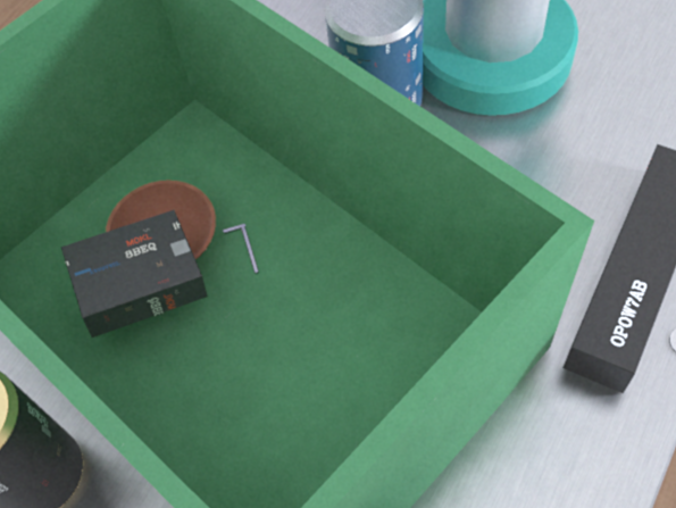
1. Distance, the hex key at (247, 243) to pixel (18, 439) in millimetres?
238 mm
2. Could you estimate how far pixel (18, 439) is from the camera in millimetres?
498 mm
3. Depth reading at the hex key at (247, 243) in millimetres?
671 mm
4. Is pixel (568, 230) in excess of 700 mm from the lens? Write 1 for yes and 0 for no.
0
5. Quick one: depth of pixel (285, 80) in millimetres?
598 mm
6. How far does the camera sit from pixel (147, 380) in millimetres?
623 mm
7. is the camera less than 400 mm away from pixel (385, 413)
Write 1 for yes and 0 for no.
0
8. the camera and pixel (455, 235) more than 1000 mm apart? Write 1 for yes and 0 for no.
0
